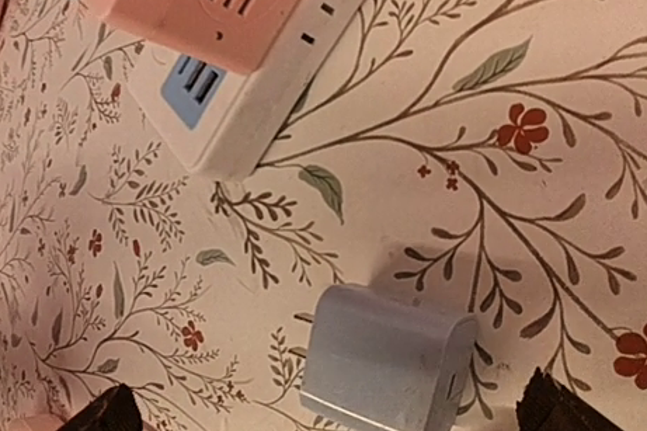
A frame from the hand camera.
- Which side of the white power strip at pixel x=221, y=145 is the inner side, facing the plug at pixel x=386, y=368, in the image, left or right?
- Right.
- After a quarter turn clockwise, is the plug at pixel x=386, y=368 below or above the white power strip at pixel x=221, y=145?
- Below.
